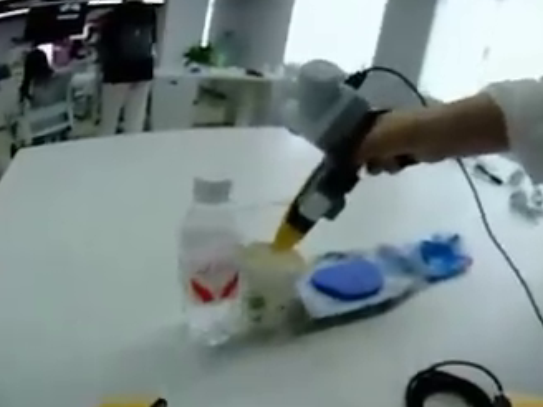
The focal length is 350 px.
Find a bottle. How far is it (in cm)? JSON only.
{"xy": [209, 240], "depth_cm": 28.9}
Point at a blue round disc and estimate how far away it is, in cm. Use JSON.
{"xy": [348, 282], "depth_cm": 47.5}
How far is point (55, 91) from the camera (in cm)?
189.2
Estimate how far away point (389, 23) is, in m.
2.785
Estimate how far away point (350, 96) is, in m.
0.286
